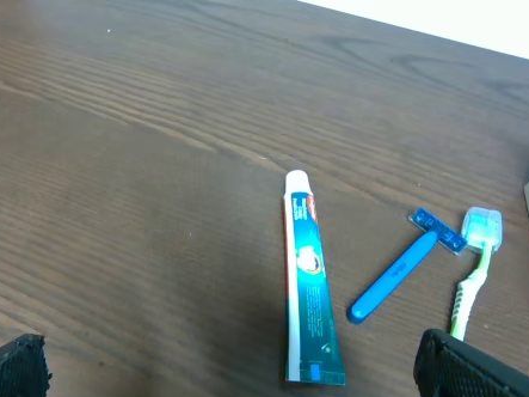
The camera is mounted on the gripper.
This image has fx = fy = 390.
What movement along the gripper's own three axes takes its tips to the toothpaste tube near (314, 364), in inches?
2.0 in right, 3.6 in down and 3.2 in forward to reach the toothpaste tube near (314, 364).
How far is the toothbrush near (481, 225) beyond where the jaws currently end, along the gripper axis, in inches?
Still 7.1 in.
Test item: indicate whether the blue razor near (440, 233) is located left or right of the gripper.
My answer: right.
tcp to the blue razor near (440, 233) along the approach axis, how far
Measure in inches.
It's 6.9 in.
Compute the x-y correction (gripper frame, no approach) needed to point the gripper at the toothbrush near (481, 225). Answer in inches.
The sideways and vertical offset from the gripper's axis to the toothbrush near (481, 225) is 7.4 in right and 2.3 in down.
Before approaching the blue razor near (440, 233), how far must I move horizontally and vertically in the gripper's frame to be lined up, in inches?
To line the gripper up with the blue razor near (440, 233) in its own frame, it should move 6.2 in right and 2.4 in down.
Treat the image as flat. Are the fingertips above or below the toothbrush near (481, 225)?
The fingertips appear below the toothbrush near (481, 225) in the image.
